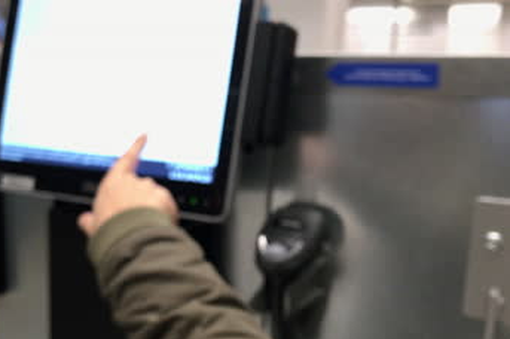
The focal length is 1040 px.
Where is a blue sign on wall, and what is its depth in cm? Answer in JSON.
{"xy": [385, 75], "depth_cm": 131.9}
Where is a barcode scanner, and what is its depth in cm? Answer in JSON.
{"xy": [293, 263], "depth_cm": 130.7}
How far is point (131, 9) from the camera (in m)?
1.37
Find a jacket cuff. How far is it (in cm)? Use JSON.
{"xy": [124, 229], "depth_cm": 110.2}
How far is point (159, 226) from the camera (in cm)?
109.5
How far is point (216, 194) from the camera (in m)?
1.29
